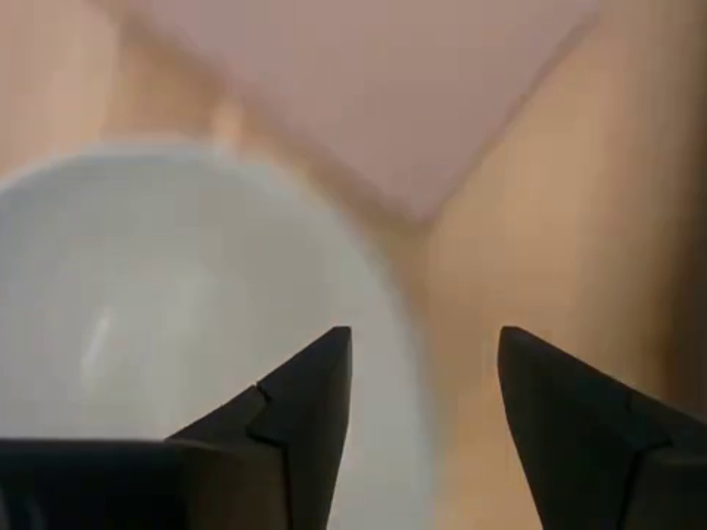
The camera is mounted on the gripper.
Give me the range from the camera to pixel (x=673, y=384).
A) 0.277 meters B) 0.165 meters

B

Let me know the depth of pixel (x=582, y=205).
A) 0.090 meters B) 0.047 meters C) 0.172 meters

C

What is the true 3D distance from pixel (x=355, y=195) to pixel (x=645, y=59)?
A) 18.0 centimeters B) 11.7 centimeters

B

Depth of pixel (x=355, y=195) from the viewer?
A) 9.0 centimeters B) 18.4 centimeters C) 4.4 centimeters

B

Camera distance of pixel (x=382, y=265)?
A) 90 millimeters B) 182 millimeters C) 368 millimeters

B

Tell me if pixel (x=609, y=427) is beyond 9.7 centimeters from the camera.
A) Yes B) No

B

